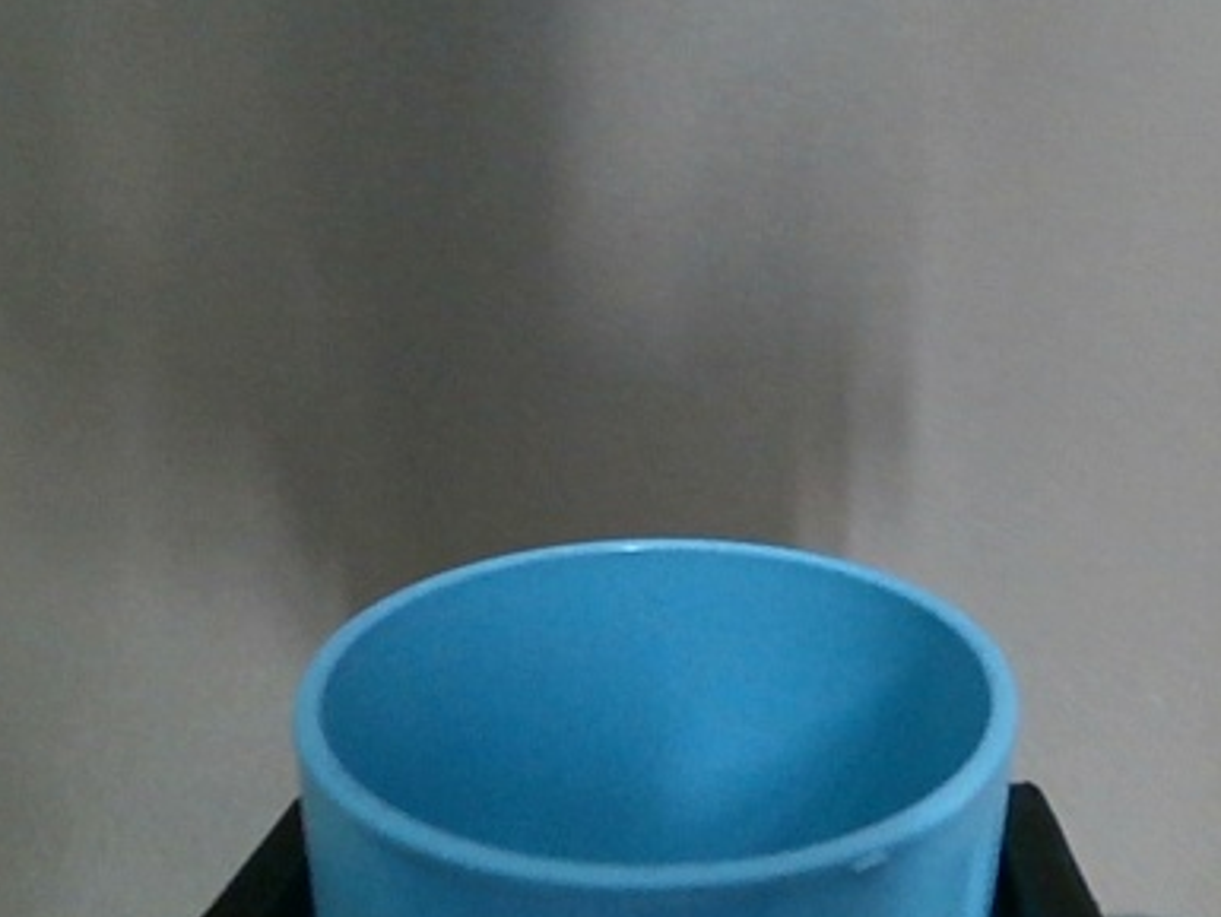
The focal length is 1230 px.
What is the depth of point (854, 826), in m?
0.16
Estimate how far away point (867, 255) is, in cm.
20.6
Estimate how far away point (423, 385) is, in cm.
19.7
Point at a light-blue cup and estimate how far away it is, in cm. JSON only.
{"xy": [658, 804], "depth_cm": 16.9}
